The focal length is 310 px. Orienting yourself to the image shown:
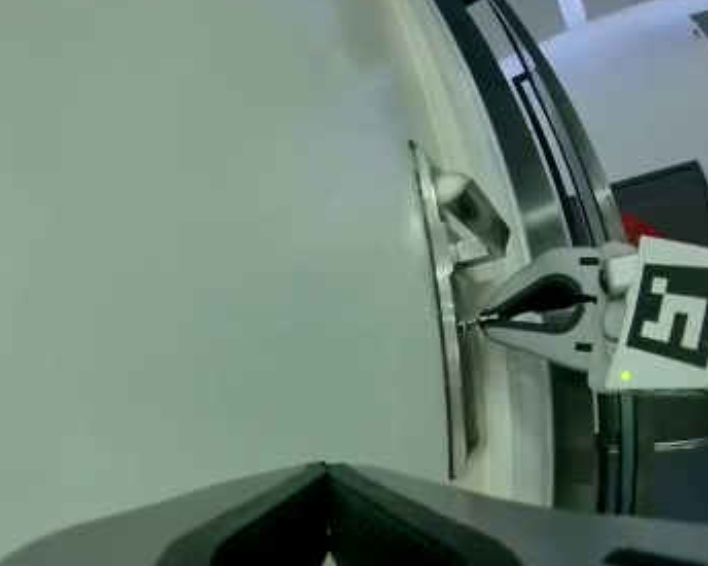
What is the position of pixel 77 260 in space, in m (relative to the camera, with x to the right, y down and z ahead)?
(-0.092, -0.009, 0.082)

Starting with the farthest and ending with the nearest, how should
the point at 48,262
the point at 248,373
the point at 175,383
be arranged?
the point at 248,373 → the point at 175,383 → the point at 48,262

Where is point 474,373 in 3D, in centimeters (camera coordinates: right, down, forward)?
(11.8, 8.6, 28.6)

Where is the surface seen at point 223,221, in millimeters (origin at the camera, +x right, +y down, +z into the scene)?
(-59, -29, 132)

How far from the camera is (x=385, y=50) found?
37.0 cm

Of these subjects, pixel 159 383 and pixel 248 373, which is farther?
pixel 248 373

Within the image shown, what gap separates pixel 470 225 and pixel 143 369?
21.9 cm

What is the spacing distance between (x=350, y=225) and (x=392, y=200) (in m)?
0.070

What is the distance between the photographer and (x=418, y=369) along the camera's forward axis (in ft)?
0.746

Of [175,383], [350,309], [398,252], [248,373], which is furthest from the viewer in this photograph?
[398,252]

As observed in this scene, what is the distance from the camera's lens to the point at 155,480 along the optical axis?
8.1cm

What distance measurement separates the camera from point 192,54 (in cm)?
13.8

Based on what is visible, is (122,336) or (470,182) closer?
(122,336)

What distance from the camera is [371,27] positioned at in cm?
36.0

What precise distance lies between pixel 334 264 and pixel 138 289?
0.109m

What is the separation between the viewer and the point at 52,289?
0.073 metres

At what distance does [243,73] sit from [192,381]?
17.9 centimetres

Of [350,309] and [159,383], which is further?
[350,309]

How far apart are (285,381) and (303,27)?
0.950ft

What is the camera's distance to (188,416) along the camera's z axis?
0.323ft

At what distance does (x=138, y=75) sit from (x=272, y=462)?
0.621 ft

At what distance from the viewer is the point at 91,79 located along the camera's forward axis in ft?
0.308

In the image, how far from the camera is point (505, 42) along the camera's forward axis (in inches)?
44.76
